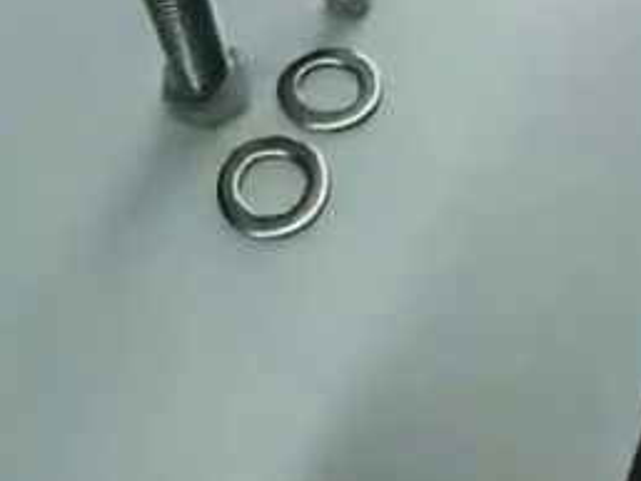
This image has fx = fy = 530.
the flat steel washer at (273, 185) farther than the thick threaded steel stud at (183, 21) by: 1.1 inches.
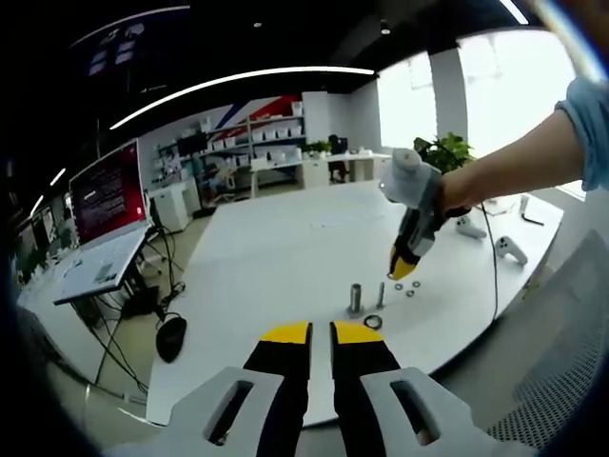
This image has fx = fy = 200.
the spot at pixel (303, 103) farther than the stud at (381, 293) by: 183.6 inches.
